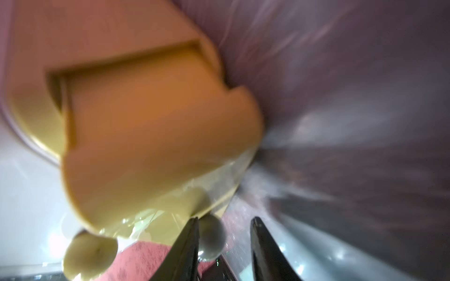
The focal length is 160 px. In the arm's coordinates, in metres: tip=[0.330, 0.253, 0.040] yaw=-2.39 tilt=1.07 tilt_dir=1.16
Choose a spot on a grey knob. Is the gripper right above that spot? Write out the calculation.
Grey knob: at (211, 237)
Where the gripper would land: (223, 227)
Error right in the picture ≈ 0.000 m
Error up in the picture ≈ -0.004 m
Picture right, in the arm's axes = (cos(yaw), sin(yaw)) = (cos(-2.39), sin(-2.39)) = (-0.731, -0.683)
Picture up, in the arm's axes = (-sin(yaw), cos(yaw)) = (0.683, -0.731)
Move = error right * picture right + error up * picture up = 0.000 * (-0.731, -0.683) + (-0.004) * (0.683, -0.731) = (-0.003, 0.003) m
Target = tip + move = (0.330, 0.253) + (-0.003, 0.003) = (0.327, 0.256) m
Distance to move = sqrt((-0.003)^2 + 0.003^2) = 0.004 m
Lined up (within 0.02 m)? 0.004 < 0.02, so yes
